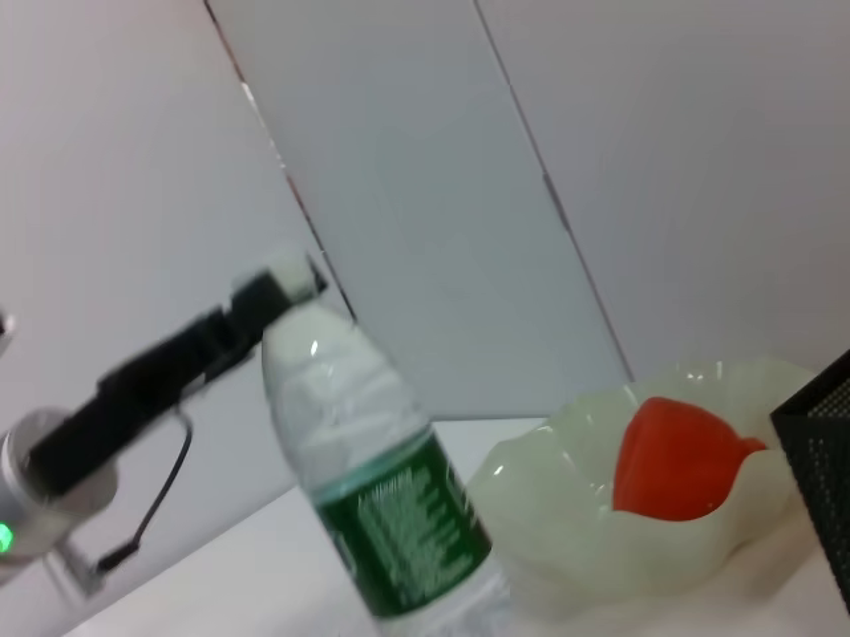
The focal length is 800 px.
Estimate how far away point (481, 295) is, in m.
0.740
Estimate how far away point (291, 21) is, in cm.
77.3
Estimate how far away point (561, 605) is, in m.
0.433
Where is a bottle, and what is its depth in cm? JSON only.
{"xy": [367, 458], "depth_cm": 31.7}
